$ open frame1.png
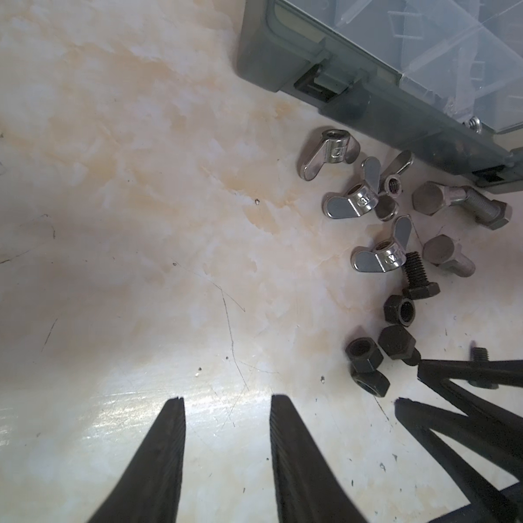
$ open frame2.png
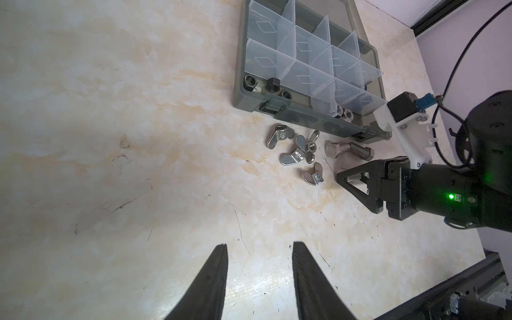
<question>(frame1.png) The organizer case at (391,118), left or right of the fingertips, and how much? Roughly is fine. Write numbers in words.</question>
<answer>Four inches right</answer>
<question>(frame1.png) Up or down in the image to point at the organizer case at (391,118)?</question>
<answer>Up</answer>
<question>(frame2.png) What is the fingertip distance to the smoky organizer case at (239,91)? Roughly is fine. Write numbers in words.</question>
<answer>Seven inches</answer>
